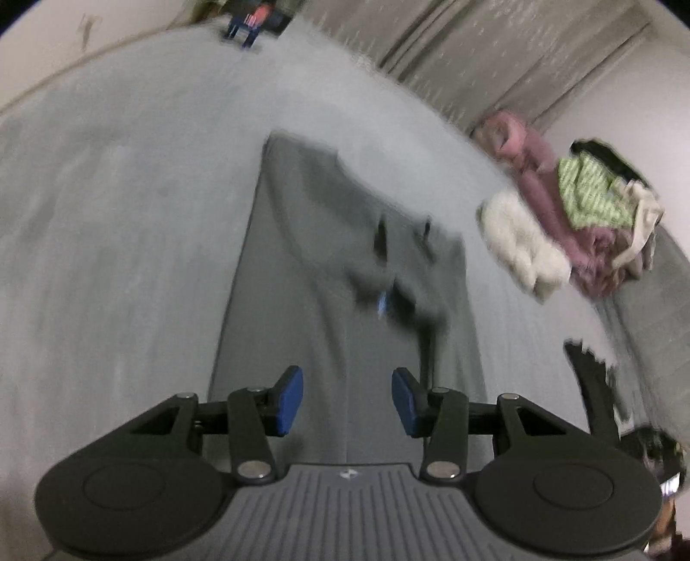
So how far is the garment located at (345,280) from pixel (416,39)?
approx 225.9cm
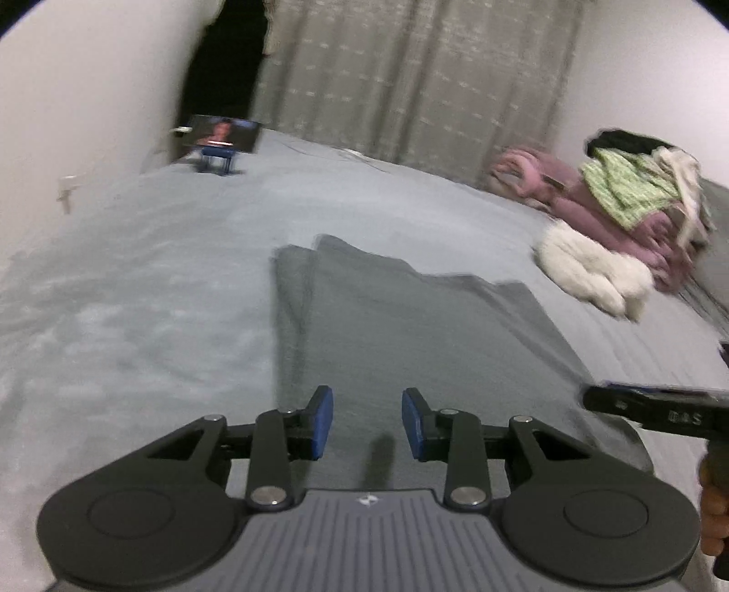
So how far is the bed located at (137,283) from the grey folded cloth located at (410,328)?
approx 23.0cm
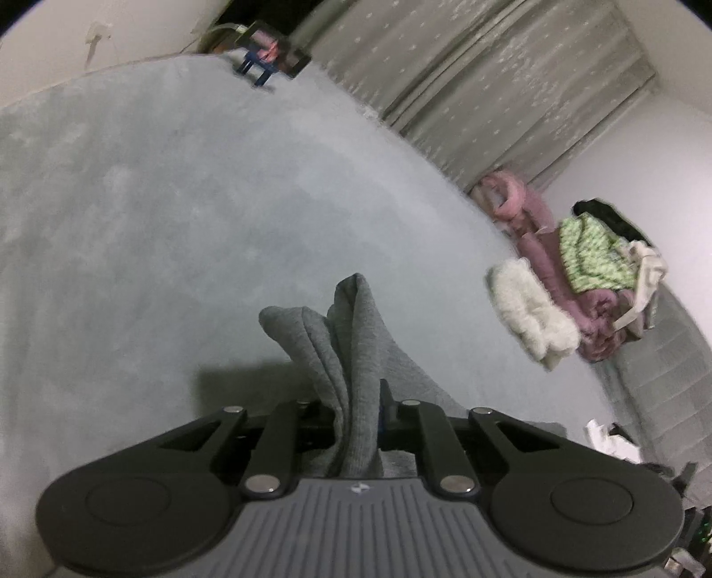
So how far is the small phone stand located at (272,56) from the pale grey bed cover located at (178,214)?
approx 55.5cm
